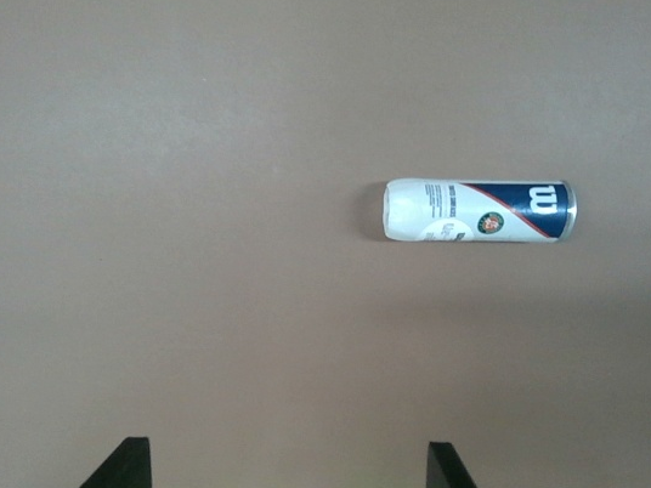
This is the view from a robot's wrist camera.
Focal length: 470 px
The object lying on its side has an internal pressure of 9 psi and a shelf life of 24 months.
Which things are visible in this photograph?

A white and navy cylindrical container on a plain brownish surface and two dark gripper fingertips are visible.

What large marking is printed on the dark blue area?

A white letter W

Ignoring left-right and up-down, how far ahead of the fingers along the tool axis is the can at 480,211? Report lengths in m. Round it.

Estimated 0.39 metres.

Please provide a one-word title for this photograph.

Canister

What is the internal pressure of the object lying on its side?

The internal pressure of the object is 9 psi.

